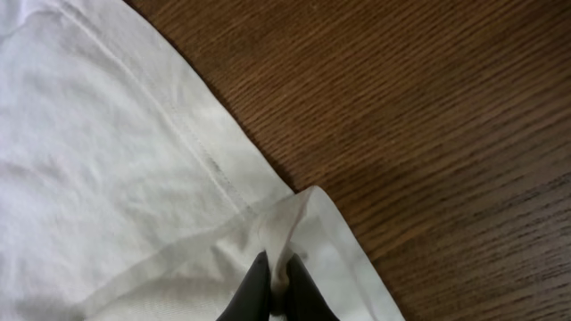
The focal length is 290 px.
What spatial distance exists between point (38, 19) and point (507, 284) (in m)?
0.244

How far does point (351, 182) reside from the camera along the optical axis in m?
0.115

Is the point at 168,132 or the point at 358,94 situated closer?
the point at 358,94

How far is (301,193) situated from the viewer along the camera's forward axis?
0.393 ft

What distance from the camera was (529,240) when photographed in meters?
0.100

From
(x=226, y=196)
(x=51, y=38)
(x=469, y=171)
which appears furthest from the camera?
(x=51, y=38)

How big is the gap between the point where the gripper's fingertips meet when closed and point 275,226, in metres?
0.029

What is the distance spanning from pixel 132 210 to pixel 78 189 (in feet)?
0.111

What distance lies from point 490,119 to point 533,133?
0.047 ft

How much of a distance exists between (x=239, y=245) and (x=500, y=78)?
0.120m

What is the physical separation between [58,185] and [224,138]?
9.7 cm

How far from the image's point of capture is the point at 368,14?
0.112 meters

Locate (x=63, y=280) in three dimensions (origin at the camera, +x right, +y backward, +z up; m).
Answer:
(-0.115, -0.151, -0.064)

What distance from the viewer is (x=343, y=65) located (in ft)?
0.377

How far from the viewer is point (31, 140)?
15.4 cm

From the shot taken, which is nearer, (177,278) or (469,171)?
(469,171)

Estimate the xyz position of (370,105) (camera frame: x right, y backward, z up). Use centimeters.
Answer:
(3.4, -11.3, 2.1)

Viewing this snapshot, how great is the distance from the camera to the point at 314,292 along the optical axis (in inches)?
2.61

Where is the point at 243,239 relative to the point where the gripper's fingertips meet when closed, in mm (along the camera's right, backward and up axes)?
(-17, -31, 0)

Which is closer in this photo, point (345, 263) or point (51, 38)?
point (345, 263)

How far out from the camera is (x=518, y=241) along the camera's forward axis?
101mm

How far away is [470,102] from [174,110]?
12.1cm

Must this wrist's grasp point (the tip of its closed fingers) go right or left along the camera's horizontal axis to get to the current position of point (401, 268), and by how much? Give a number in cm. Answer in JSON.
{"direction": "right", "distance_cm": 4.6}

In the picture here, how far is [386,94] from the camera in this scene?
4.38 inches

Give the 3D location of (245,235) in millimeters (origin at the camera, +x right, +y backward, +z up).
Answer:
(-16, -126, -33)

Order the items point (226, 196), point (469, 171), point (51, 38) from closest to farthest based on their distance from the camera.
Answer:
point (469, 171), point (226, 196), point (51, 38)

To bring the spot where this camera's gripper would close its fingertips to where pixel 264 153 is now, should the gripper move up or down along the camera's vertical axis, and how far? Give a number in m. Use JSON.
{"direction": "up", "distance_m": 0.037}
